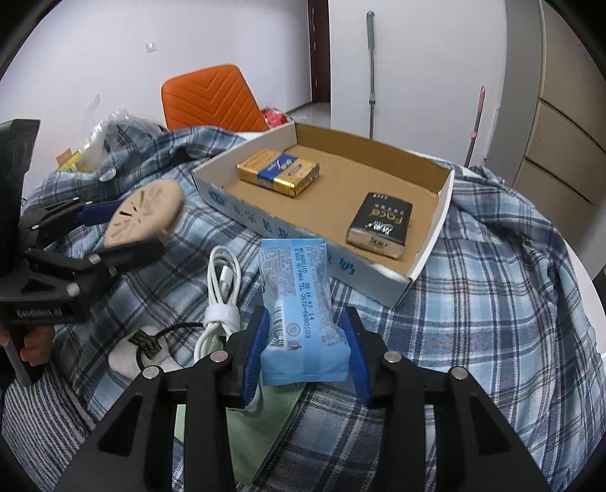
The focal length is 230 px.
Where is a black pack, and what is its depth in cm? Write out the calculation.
Location: (381, 225)
Edge pixels: (354, 215), (407, 232)
Size in pixels = √((407 - 354)² + (232 - 215)²) = 56 px
Physical size ≈ 4.8 cm
Depth = focal length × physical size / size in pixels = 230 × 4.8 / 56 = 19.7 cm
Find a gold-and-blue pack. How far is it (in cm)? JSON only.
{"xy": [278, 172], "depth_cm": 25.5}
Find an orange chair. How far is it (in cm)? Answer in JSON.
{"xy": [212, 100], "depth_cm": 72.0}
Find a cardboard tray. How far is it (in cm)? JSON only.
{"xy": [428, 250], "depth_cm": 14.1}
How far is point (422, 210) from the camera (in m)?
0.231
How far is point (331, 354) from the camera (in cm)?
9.4
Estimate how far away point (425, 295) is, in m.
0.164
